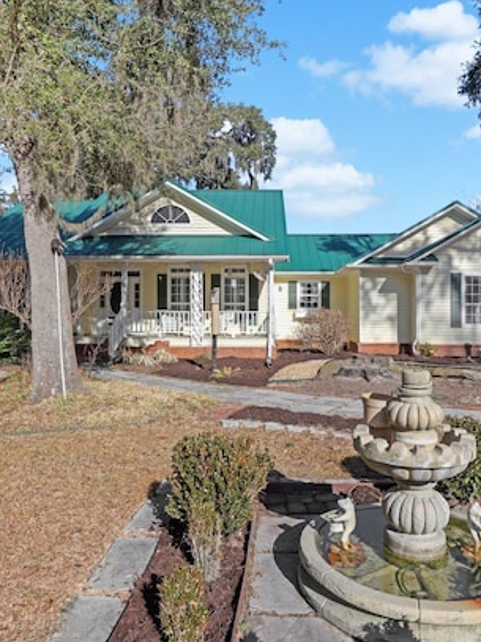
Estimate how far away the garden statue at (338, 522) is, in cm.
339.5
